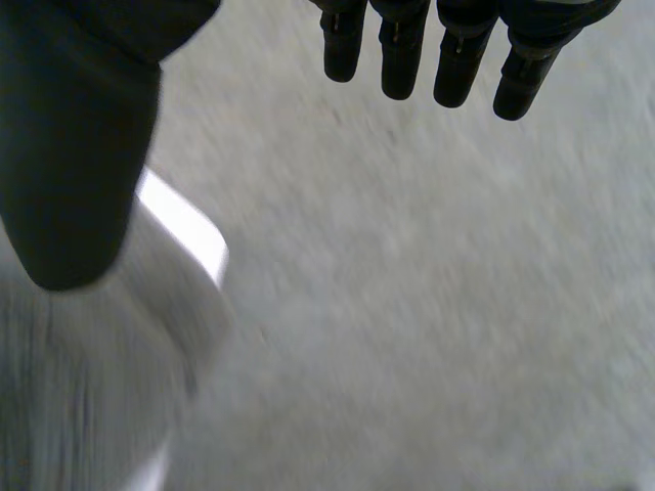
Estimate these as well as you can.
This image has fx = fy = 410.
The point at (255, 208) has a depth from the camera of 21.1 inches.
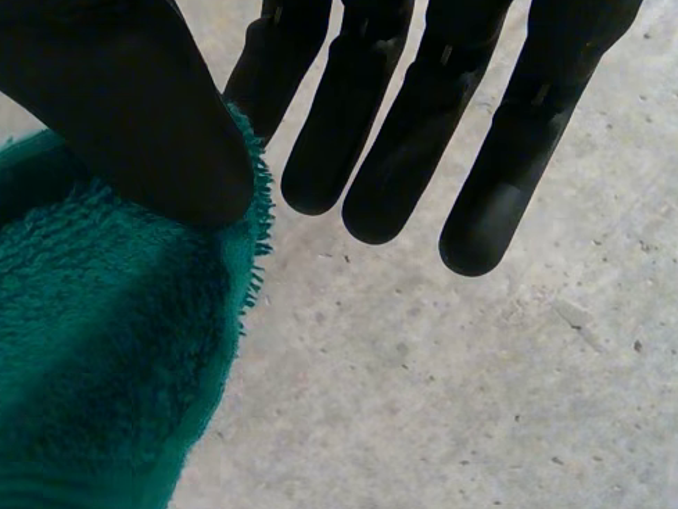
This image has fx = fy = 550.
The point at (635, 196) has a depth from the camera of 25.7 inches.
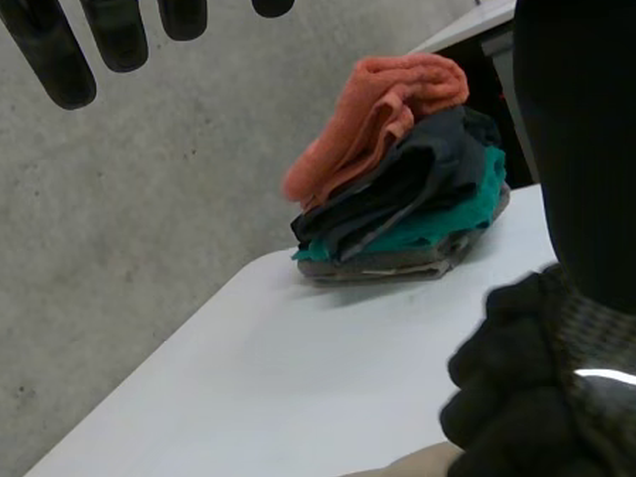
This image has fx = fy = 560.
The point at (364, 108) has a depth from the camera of 21.6 inches.
